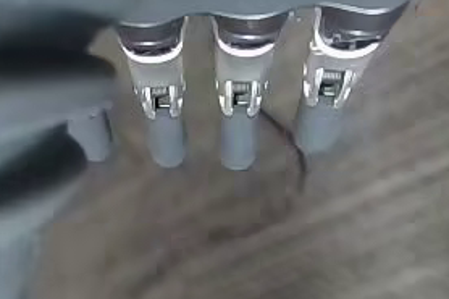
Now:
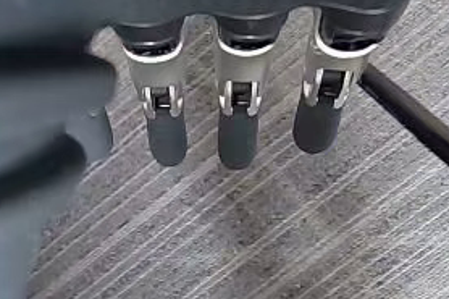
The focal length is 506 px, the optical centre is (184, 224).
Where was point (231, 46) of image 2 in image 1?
on the gripper
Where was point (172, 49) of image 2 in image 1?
on the gripper
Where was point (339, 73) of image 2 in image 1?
on the gripper
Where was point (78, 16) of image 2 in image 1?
on the gripper
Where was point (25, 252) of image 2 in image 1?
on the gripper
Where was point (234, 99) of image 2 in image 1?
on the gripper
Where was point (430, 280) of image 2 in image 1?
out of view
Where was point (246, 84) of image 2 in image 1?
on the gripper
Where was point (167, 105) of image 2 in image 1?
on the gripper
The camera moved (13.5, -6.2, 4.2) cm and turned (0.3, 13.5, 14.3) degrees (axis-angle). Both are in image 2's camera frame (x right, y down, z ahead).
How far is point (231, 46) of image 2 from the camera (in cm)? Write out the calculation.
Same point in image 1: it moves with the camera, so can't triangulate
Estimated depth ≈ 16.2 cm
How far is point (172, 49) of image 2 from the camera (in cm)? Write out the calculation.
Same point in image 1: it moves with the camera, so can't triangulate
Estimated depth ≈ 15.1 cm
